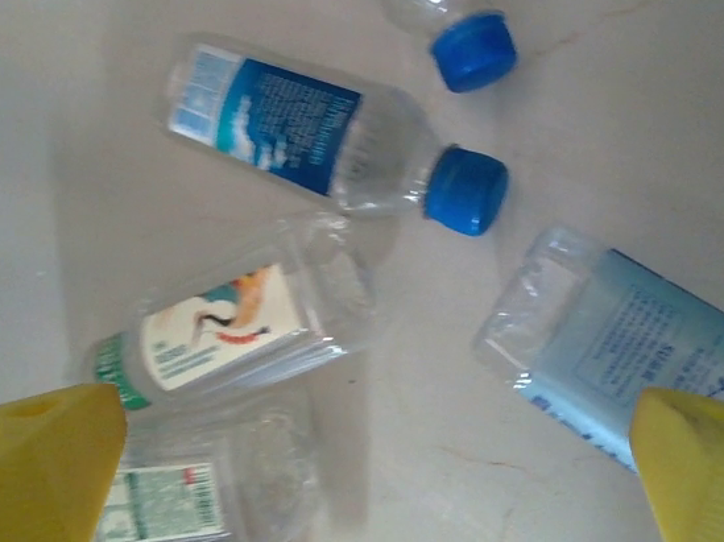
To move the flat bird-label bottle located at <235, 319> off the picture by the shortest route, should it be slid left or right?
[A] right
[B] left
B

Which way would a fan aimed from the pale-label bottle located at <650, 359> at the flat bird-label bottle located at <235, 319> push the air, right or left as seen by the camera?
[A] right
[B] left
B

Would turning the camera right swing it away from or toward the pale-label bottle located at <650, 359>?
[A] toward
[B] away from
A

